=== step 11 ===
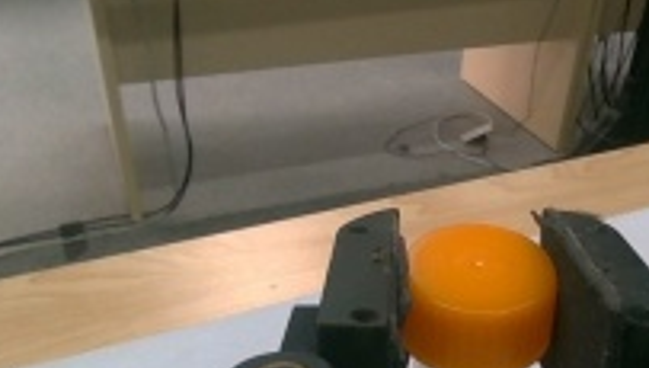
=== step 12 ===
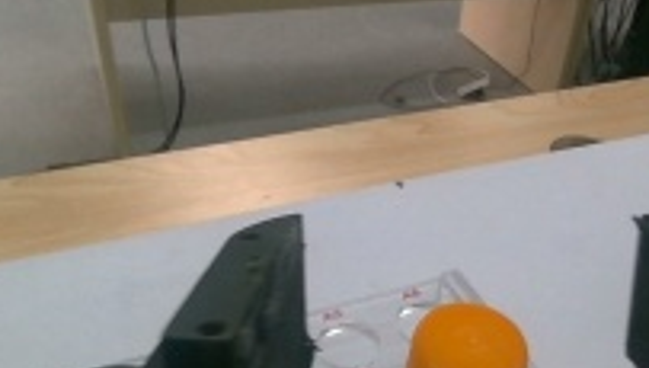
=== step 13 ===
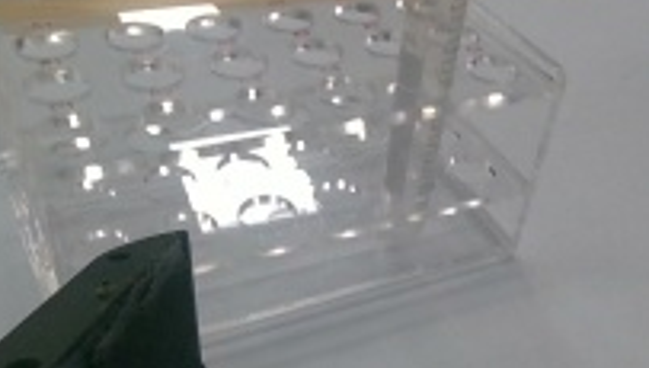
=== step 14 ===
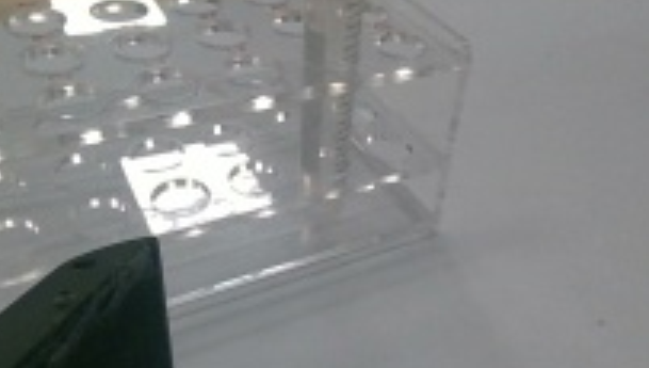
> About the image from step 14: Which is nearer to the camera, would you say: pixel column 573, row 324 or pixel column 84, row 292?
pixel column 84, row 292
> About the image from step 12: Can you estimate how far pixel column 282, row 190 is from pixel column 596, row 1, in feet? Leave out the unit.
5.2
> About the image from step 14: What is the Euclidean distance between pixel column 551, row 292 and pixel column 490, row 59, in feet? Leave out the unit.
0.6
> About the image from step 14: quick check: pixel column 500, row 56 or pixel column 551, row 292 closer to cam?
pixel column 551, row 292
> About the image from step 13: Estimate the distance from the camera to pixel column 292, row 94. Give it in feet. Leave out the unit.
0.6
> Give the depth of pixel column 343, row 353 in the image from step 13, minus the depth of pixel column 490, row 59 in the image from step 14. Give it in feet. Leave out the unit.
-0.5
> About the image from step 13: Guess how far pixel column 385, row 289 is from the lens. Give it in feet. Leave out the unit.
0.8
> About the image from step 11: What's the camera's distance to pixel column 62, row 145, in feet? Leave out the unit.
6.5
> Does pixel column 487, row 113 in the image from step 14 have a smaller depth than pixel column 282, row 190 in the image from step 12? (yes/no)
yes
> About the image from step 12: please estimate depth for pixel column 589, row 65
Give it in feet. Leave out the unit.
6.1
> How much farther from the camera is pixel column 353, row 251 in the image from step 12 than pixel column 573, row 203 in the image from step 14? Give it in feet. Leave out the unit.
0.2
